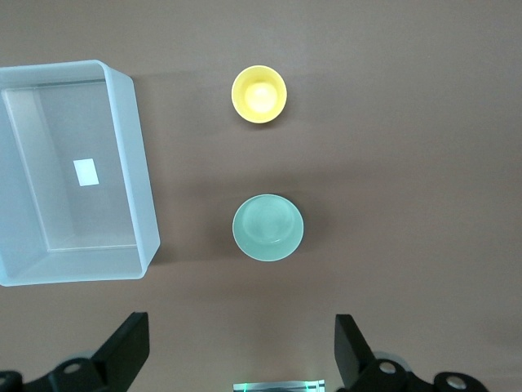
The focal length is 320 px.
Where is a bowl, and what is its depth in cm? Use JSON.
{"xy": [268, 227], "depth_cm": 57.9}
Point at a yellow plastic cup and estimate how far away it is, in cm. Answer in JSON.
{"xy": [258, 94], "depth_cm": 51.1}
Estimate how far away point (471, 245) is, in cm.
58.0
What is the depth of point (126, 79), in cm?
47.9
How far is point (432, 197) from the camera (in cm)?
55.6
